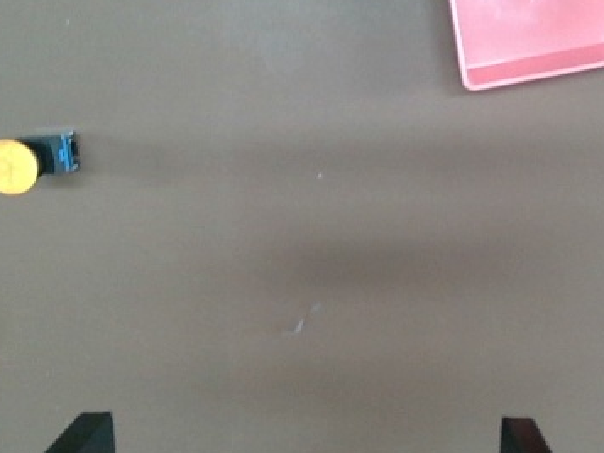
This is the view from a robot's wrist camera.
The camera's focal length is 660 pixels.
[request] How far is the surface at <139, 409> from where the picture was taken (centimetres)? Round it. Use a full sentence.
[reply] Seen from the camera, the surface at <139, 409> lies at a depth of 61 cm.
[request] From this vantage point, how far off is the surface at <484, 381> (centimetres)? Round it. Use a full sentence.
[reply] As far as I can tell, the surface at <484, 381> is 57 cm from the camera.
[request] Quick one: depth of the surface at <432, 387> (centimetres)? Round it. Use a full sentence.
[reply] The scene depth at the surface at <432, 387> is 58 cm.
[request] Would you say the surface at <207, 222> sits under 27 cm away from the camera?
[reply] no
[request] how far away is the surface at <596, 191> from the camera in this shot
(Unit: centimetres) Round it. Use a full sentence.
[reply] The surface at <596, 191> sits 51 cm from the camera.
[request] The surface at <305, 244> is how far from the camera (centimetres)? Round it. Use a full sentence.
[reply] Seen from the camera, the surface at <305, 244> lies at a depth of 55 cm.
